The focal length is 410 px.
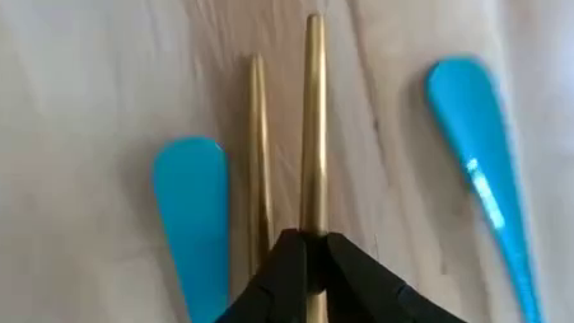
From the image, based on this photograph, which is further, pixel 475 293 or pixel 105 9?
pixel 475 293

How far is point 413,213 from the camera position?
12.8 centimetres

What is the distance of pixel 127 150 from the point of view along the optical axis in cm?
11.3

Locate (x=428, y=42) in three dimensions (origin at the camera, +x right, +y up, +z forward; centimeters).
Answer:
(4.2, 3.5, 12.4)

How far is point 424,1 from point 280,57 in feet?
0.151

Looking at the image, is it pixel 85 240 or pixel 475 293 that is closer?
pixel 85 240

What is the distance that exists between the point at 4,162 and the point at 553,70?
0.164 meters

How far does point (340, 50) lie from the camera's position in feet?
0.392

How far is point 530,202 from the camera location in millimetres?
135

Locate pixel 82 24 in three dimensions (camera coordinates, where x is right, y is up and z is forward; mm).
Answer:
(-54, 36, 108)

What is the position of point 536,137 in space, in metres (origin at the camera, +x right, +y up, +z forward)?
(0.081, 0.008, 0.133)

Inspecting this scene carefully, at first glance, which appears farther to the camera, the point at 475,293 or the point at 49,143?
the point at 475,293

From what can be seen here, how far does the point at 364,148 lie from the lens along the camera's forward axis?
123 mm

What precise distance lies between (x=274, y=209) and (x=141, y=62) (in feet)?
0.178

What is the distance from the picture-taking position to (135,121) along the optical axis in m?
0.113

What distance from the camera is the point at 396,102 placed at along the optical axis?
124 millimetres

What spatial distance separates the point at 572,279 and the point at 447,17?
10.0 cm

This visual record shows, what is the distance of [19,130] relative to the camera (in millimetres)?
108

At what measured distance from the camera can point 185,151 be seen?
114mm

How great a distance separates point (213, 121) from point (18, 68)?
0.052 m

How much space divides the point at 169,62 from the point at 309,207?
0.055 m
